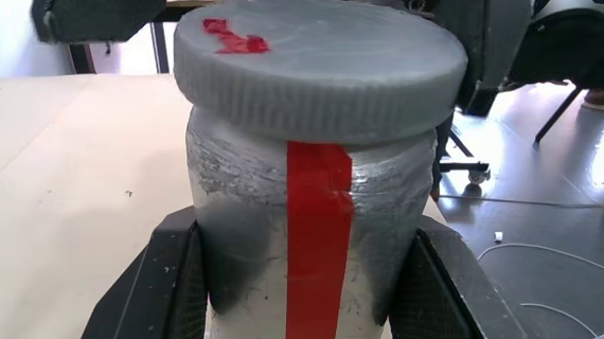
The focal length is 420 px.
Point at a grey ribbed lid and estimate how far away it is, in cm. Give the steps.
Position in the image: (320, 56)
Opposite edges: (175, 55), (459, 85)
Size in pixels = sqrt((459 - 175)^2 + (85 - 55)^2) = 286 px
Actual size ≈ 4.4 cm
Depth = focal length * actual size / size in pixels = 420 * 4.4 / 286 = 6.5 cm
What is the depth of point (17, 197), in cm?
37.8
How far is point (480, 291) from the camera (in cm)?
6.3
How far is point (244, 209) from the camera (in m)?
0.066
